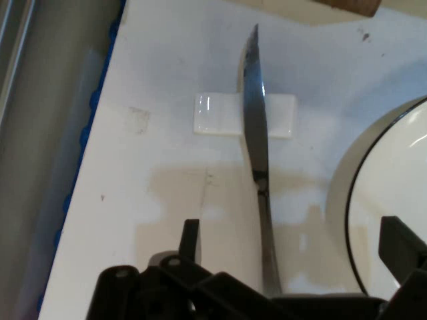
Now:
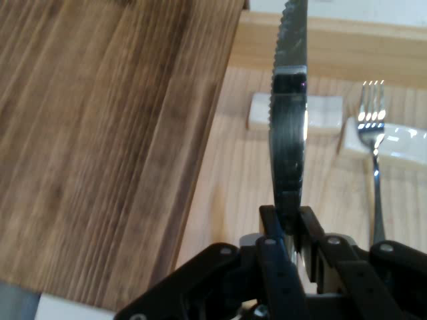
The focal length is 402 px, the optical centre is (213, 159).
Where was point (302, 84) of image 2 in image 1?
moved
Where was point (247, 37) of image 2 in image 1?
out of view
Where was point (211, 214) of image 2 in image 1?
out of view
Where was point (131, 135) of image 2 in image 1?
out of view
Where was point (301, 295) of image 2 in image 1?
on the gripper
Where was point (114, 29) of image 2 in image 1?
out of view
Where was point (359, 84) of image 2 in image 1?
out of view
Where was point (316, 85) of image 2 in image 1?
out of view
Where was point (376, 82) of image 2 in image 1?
out of view
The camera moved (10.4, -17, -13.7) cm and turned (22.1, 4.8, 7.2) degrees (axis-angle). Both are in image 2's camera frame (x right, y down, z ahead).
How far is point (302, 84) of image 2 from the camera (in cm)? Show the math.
In image 1: it moved, so can't triangulate
Depth by eye ~ 13.8 cm
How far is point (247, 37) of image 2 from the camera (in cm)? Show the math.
In image 1: out of view, so can't triangulate
Depth by eye ~ 46.0 cm
